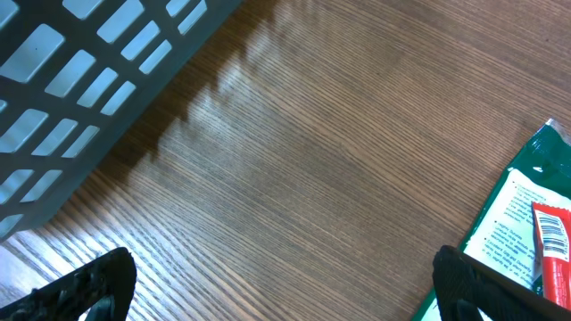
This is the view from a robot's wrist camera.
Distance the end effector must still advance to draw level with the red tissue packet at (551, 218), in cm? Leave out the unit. 9
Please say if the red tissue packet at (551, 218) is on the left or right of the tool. right
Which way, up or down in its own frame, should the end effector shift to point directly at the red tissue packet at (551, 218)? down
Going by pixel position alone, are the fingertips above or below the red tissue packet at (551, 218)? below
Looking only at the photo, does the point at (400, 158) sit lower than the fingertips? no
